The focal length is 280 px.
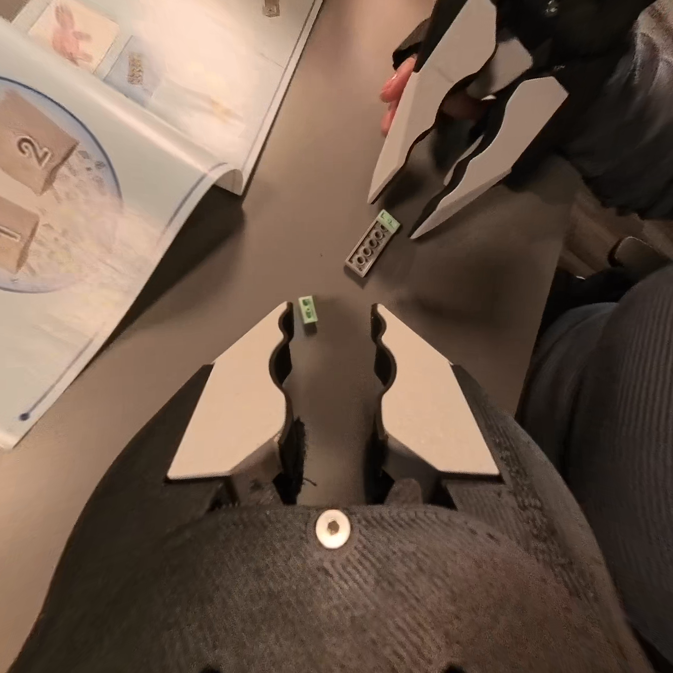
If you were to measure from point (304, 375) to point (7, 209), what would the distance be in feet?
0.504

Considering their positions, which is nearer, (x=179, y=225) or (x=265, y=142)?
(x=179, y=225)

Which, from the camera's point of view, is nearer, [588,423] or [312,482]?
[312,482]

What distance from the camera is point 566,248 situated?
4.513 ft

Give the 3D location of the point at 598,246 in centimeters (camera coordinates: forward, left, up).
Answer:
(145.2, -134.7, 46.4)

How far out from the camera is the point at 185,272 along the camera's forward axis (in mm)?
156

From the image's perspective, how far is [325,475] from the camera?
0.167m

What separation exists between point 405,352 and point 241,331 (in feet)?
0.329

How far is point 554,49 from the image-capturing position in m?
0.142

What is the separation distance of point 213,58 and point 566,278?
1.521ft

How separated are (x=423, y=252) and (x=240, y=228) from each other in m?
0.129

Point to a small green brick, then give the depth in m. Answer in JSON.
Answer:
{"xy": [308, 314], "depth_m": 0.173}

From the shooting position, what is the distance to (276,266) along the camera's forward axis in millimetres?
173

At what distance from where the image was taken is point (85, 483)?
0.428 ft

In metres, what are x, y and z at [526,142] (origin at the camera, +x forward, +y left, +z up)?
(0.158, -0.106, 0.108)

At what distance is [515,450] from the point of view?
68 millimetres

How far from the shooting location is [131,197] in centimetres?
12.7

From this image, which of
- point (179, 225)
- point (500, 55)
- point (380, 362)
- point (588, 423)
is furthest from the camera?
point (588, 423)
